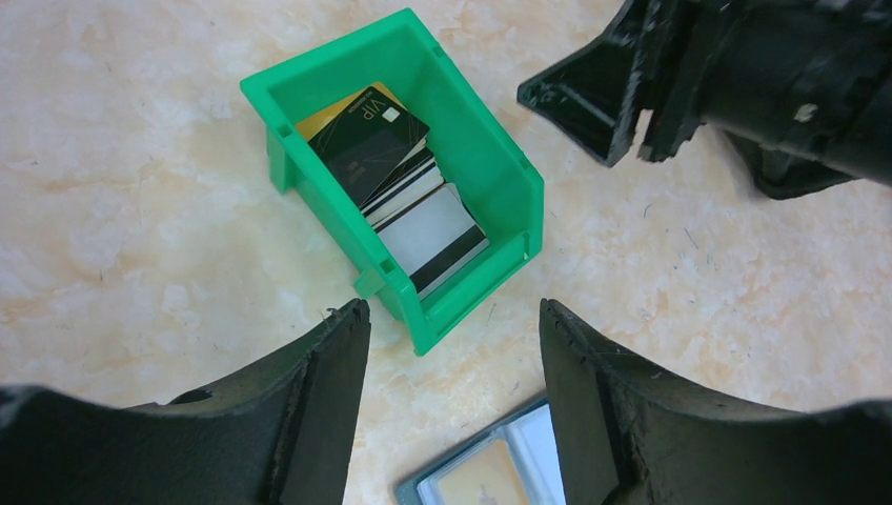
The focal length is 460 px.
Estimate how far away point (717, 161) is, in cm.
47.4
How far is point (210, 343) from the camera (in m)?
0.270
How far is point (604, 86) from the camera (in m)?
0.229
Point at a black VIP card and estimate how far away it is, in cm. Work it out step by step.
Location: (366, 141)
Edges: (340, 114), (395, 169)
Span in pixels = sqrt((395 - 340)^2 + (169 - 114)^2) = 78 px
Real span: about 5.3 cm
Distance = focal length * real span / span in pixels = 460 * 5.3 / 78 = 31.3 cm
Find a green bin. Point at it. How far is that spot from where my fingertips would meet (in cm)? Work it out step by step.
Where the fingertips would meet: pixel (453, 311), depth: about 14.9 cm
Green bin: pixel (391, 53), depth: about 30.0 cm
Ahead = object depth - fingertip depth = 30.0 - 14.9 = 15.1 cm
Right of the fingertips: about -4.1 cm
Down from the fingertips: about -15.1 cm
Distance = sqrt(ahead^2 + right^2 + down^2) = sqrt(15.1^2 + (-4.1)^2 + (-15.1)^2) = 21.7 cm
